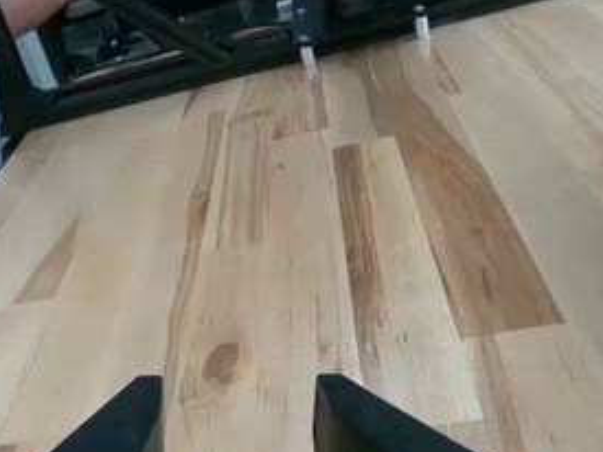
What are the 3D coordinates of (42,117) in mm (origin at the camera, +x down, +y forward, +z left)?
(-119, 747, 281)

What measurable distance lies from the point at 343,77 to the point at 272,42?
128 millimetres

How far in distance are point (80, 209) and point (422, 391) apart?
0.314 meters

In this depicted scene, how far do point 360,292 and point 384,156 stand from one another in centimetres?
14.0

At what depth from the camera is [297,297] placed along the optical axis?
366 mm

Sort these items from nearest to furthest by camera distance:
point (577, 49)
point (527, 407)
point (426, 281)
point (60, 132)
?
1. point (527, 407)
2. point (426, 281)
3. point (577, 49)
4. point (60, 132)

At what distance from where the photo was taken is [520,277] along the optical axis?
0.347 m

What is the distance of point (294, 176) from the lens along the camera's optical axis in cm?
48.1

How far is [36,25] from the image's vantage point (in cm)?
75.4

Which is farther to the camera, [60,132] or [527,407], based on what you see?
[60,132]

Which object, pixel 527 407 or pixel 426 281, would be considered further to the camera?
pixel 426 281

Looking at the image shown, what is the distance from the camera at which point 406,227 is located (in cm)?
40.1

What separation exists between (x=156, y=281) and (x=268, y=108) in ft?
0.768

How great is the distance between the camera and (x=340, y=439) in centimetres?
9.0

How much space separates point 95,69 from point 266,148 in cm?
39.5

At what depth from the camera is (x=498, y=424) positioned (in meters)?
0.274

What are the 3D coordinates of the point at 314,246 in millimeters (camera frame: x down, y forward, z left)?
(12, 403, -6)

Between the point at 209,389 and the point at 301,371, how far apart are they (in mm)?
43

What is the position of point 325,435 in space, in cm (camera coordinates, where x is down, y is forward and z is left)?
(2.9, 9.7, -0.3)

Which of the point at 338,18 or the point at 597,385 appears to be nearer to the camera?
the point at 597,385

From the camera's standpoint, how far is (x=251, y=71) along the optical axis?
0.703m

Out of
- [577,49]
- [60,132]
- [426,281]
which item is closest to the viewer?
[426,281]

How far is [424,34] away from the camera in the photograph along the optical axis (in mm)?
658
